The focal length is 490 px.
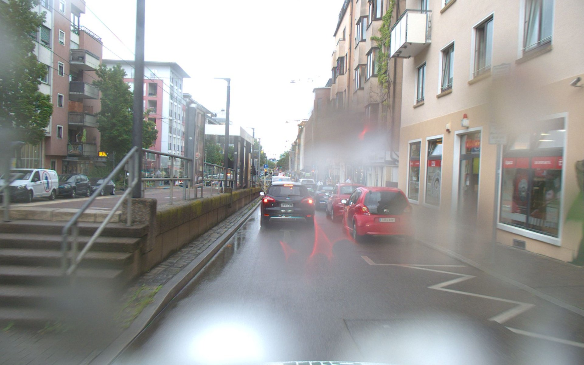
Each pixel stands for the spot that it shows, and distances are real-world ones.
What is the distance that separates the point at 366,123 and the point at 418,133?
10880 mm

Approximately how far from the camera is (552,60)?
1069 cm

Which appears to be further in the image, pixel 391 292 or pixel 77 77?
pixel 77 77

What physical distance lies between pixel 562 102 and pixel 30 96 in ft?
102

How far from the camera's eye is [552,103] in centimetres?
1058

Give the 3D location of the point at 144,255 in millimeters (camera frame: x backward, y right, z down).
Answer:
(-6893, -2145, 1018)

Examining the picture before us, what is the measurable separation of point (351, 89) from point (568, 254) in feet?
110

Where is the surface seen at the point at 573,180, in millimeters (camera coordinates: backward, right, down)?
(-9735, 5480, 11)

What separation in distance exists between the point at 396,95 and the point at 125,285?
2288cm

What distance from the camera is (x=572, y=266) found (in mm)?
9278

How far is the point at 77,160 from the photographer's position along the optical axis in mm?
47621

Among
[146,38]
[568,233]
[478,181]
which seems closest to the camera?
[146,38]

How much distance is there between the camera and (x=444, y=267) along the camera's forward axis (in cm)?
929

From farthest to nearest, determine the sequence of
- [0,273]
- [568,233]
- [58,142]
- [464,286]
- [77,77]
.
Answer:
[77,77] → [58,142] → [568,233] → [464,286] → [0,273]

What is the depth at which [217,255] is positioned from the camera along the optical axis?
10.0 meters

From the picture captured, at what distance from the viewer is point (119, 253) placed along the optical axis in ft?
20.2

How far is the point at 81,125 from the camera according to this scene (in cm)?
4742

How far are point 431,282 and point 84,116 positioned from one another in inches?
1814

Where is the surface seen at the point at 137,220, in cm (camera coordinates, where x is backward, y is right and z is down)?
(-683, -222, 54)

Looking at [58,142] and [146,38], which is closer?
[146,38]

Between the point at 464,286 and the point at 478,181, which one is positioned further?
the point at 478,181

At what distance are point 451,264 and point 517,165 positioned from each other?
3.94 meters

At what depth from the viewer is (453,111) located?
54.9ft
